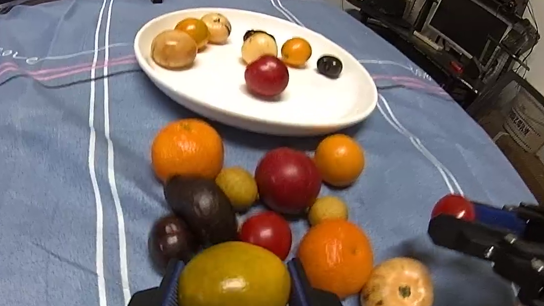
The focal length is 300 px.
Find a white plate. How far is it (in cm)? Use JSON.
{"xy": [317, 105], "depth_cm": 28.8}
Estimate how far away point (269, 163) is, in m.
0.181
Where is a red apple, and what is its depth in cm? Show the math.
Location: (287, 176)
Edge pixels: (256, 168), (318, 193)
Apparent size = sqrt((318 - 256)**2 + (193 - 168)**2) = 67 px
True size ~ 4.0 cm
Depth = focal length * true size / apparent size = 300 * 4.0 / 67 = 17.9 cm
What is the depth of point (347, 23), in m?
0.502
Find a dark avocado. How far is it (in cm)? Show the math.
Location: (197, 200)
Edge pixels: (186, 223), (222, 192)
Apparent size = sqrt((222 - 186)**2 + (223 - 192)**2) = 48 px
True size ~ 2.4 cm
Depth = focal length * true size / apparent size = 300 * 2.4 / 48 = 15.0 cm
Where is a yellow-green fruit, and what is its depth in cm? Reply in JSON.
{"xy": [235, 287], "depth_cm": 9.3}
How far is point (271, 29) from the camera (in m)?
0.369
